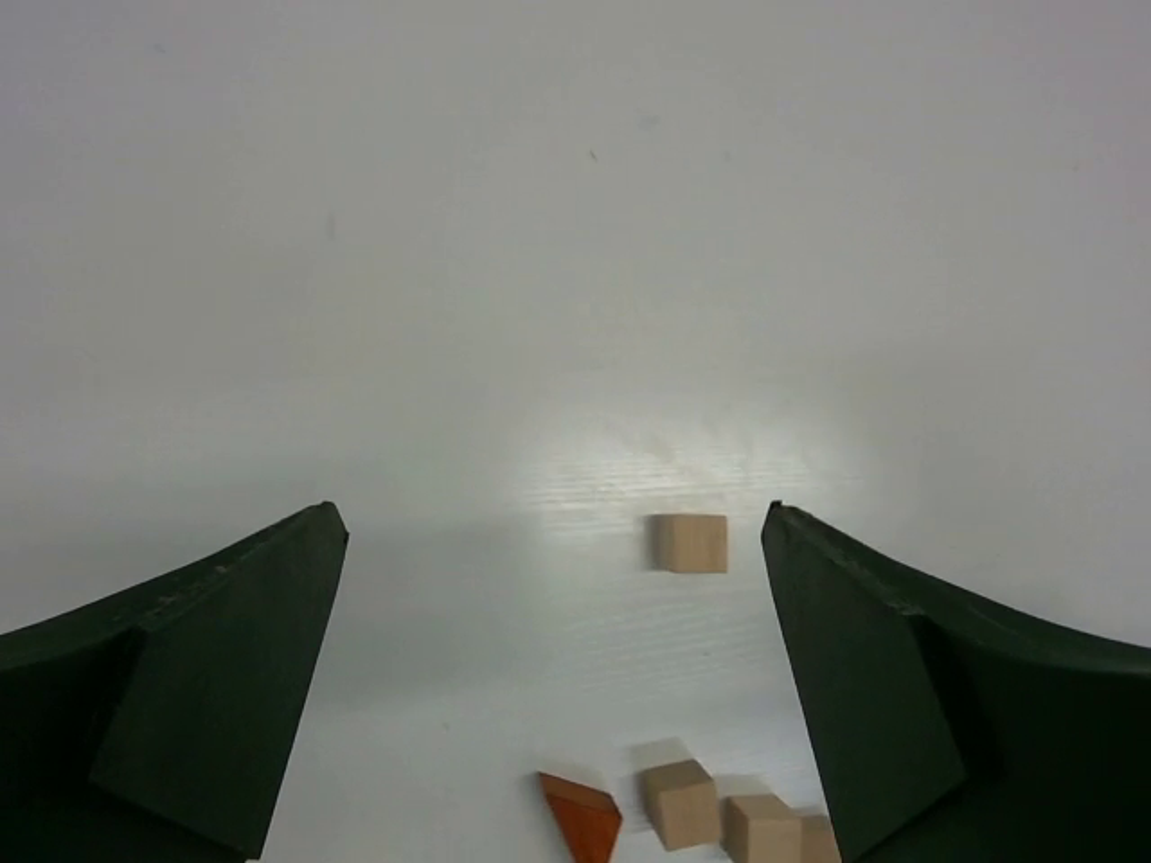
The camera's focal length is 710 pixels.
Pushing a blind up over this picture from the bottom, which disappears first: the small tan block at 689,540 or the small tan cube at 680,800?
The small tan cube
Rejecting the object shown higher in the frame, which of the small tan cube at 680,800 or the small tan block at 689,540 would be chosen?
The small tan cube
